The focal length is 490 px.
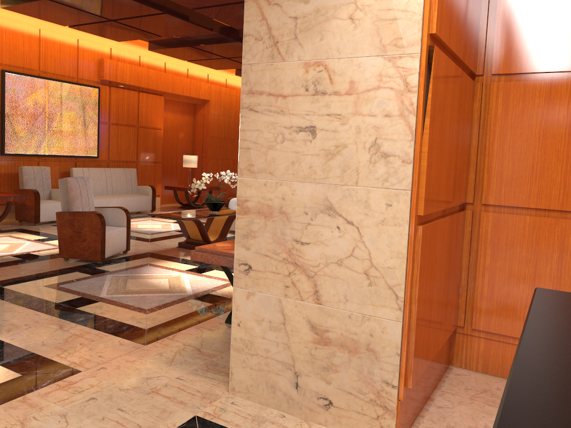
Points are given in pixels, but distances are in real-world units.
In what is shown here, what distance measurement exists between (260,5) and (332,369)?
6.11 feet

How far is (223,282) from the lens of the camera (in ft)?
16.8

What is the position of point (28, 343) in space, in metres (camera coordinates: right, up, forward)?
(-1.72, -1.00, 3.31)

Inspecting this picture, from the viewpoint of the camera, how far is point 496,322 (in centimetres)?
308

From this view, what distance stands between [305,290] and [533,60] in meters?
1.91

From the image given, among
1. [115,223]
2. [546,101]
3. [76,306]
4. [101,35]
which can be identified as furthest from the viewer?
[101,35]

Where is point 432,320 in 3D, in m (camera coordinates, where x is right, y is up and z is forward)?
(0.75, -0.65, 2.54)

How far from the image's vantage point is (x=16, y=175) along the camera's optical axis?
8763mm

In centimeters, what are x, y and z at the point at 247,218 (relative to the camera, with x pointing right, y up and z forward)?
(-20, -13, 263)

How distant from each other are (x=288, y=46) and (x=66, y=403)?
2.15 metres

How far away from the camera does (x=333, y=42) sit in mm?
2342

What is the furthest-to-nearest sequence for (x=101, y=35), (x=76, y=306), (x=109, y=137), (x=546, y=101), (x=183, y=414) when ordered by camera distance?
(x=109, y=137)
(x=101, y=35)
(x=76, y=306)
(x=546, y=101)
(x=183, y=414)

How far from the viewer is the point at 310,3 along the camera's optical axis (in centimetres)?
239

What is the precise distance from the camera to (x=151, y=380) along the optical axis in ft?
9.35

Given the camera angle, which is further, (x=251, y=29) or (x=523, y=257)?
(x=523, y=257)

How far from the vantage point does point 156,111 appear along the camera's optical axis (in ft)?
38.0

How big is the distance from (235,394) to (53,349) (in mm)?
1339

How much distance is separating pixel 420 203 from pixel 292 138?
705 mm

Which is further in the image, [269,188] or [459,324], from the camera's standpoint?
[459,324]

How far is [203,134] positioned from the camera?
13.2 metres

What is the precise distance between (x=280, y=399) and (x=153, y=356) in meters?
1.03

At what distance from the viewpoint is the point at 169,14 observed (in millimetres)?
7078

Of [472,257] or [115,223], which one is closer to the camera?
[472,257]
